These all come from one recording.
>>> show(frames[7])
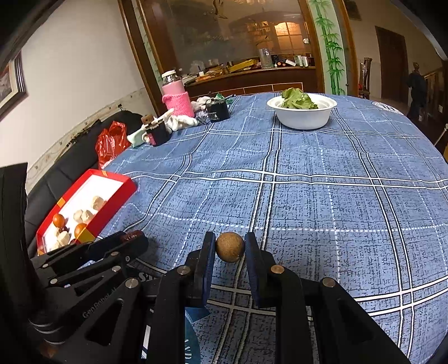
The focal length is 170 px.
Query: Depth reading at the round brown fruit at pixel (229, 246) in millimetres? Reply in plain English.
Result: I'd estimate 112 mm.
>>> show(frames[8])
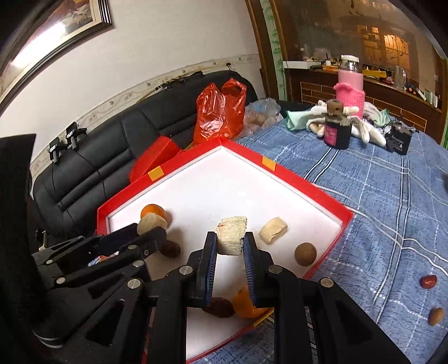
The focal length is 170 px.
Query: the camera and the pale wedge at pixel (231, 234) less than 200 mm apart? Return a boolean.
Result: True
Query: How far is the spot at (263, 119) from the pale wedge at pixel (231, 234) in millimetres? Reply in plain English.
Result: Just about 970 mm.
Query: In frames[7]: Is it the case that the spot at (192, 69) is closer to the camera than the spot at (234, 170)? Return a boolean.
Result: False
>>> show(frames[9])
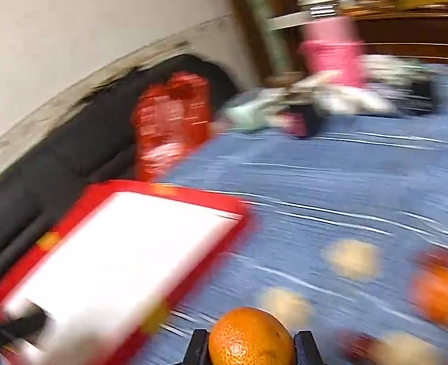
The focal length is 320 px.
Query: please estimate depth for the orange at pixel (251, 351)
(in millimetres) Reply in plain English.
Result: Looks like 91 mm.
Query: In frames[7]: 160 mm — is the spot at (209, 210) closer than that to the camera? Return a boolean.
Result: False
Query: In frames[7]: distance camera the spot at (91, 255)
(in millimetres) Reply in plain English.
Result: Approximately 122 mm.
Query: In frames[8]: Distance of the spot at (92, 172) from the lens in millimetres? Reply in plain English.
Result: It's roughly 769 mm from the lens.
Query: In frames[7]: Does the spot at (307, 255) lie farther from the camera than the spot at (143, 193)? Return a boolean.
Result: False
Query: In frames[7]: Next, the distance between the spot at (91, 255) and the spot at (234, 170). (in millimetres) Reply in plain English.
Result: I'd say 217 mm.
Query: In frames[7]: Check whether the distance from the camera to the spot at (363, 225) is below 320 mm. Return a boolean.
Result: True
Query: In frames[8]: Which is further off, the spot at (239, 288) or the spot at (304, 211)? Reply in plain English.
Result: The spot at (304, 211) lies farther out.
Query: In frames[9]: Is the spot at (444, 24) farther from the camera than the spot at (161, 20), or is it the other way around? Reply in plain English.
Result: The farther one is the spot at (161, 20).
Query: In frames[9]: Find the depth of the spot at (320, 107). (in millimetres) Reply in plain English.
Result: The camera is 444 mm from the spot at (320, 107).
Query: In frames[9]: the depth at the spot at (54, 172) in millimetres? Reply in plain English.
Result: That's 1110 mm.
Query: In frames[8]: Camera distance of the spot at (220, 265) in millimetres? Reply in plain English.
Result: Looks like 167 mm.
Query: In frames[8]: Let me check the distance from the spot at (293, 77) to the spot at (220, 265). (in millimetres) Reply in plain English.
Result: It comes to 1412 mm.
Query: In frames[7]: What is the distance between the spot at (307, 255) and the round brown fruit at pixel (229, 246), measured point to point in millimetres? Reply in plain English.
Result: About 76 mm apart.
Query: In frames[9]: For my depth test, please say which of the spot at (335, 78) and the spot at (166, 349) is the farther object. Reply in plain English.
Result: the spot at (335, 78)
